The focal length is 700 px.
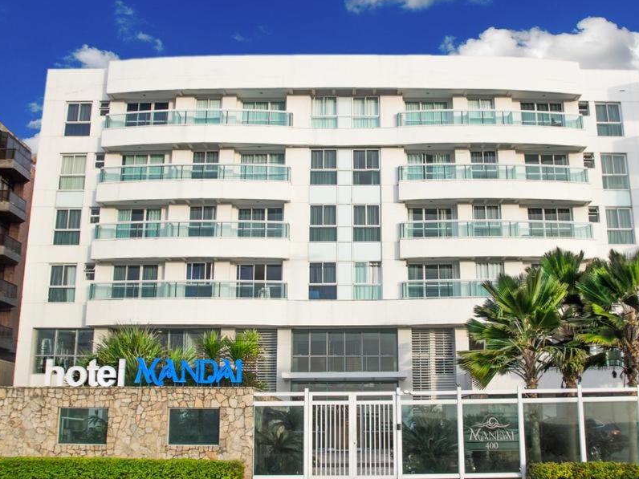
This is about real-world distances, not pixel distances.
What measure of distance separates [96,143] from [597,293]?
2881cm

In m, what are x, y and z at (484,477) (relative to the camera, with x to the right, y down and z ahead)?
(5.08, 7.34, 21.37)

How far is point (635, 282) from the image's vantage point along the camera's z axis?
2282 centimetres

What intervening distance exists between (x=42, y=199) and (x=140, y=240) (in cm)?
692

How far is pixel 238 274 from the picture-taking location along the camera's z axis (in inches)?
1487

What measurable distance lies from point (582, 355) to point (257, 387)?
40.8ft

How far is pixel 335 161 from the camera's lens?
39057 millimetres

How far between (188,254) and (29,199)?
86.9 ft

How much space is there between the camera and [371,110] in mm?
39771

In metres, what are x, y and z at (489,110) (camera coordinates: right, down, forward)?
(9.39, -7.15, 38.72)

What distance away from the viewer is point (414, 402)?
21.8 metres

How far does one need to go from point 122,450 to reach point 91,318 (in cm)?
1519

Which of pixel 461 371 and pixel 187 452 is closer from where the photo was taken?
pixel 187 452

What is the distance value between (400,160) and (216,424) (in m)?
20.9

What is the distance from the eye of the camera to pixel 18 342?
3789 cm

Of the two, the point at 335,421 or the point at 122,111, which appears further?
the point at 122,111

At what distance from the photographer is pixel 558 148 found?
1535 inches

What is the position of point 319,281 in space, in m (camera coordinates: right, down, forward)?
(-0.02, 2.20, 37.16)

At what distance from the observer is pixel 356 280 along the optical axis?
122 feet

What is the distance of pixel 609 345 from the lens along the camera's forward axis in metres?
23.0

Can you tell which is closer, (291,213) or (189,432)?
(189,432)
